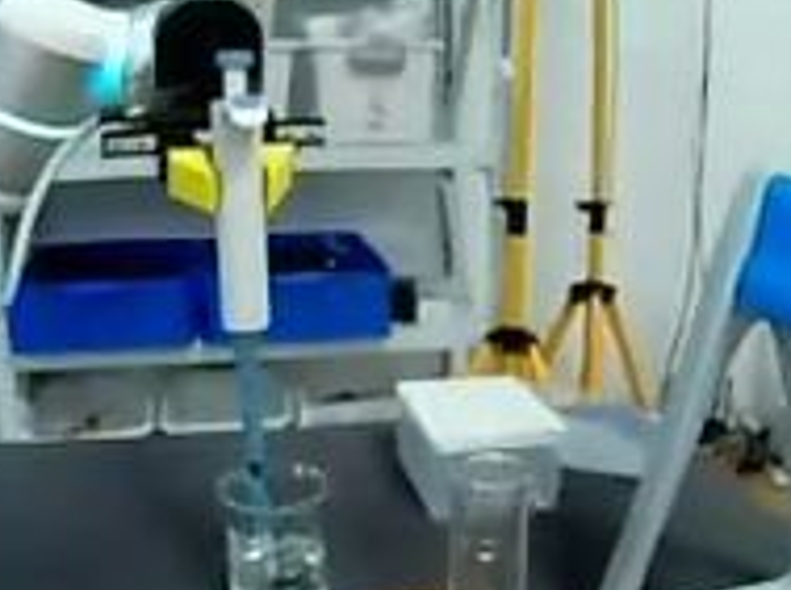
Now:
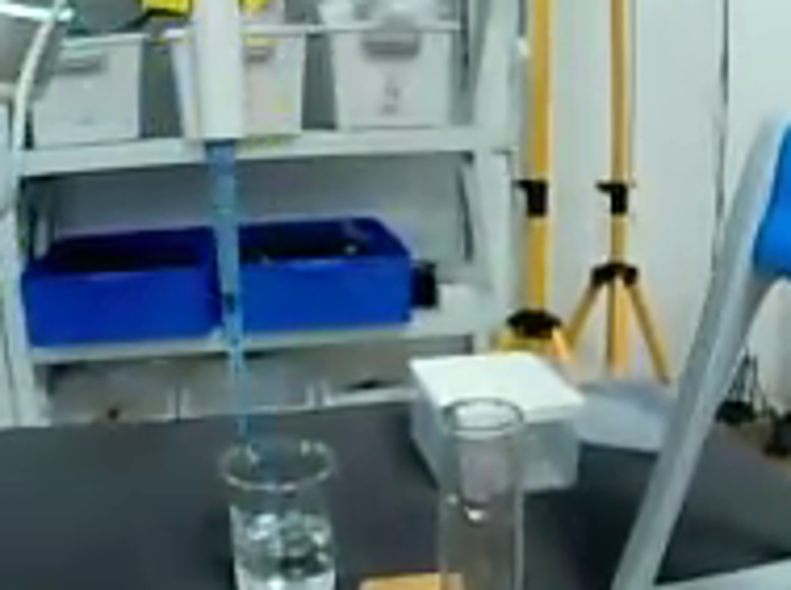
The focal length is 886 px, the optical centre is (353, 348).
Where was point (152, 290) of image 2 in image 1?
[134, 301]
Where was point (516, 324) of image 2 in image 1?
[494, 340]
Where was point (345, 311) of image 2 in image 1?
[324, 325]
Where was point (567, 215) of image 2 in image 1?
[546, 233]
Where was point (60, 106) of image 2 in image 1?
hidden
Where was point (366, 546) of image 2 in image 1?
[357, 565]
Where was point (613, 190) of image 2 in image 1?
[592, 209]
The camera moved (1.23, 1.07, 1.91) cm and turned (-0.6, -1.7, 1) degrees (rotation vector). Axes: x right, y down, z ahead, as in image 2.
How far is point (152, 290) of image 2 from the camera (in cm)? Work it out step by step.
Match in image 1: (134, 301)
Lens distortion: small
Without the rotation = (134, 301) rotated by (0.6, 1.7, -1) degrees = (161, 296)
Parallax in x = 161 - 152 = 9 px, too small to triangulate
Depth by eye ≈ 183.9 cm
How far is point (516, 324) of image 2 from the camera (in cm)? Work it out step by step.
Match in image 1: (494, 340)
Lens distortion: small
Without the rotation = (494, 340) rotated by (0.6, 1.7, -1) degrees = (521, 328)
Parallax in x = 521 - 516 = 5 px, too small to triangulate
Depth by eye ≈ 190.5 cm
